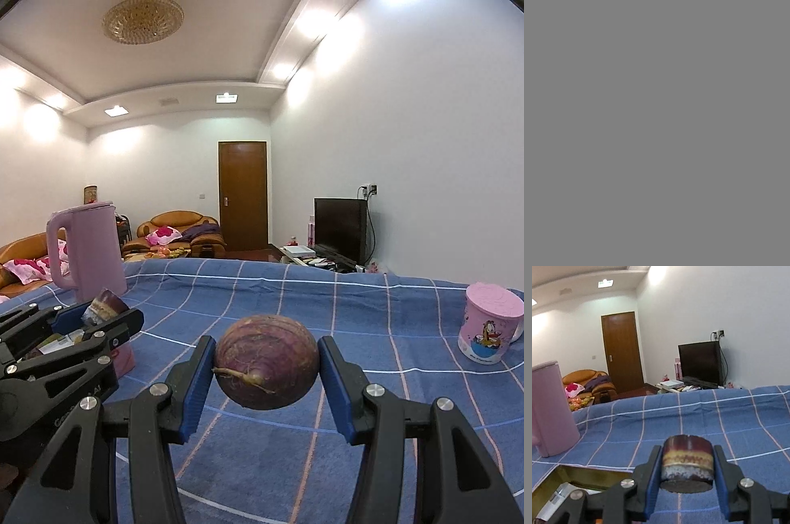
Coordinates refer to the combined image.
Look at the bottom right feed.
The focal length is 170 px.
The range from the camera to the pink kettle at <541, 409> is 33.3 centimeters.
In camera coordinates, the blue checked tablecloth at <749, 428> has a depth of 32.7 centimeters.
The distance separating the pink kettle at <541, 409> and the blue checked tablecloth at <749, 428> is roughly 47.0 centimeters.
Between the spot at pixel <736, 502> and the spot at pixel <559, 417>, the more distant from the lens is the spot at pixel <559, 417>.
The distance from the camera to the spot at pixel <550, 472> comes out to 20.9 centimeters.
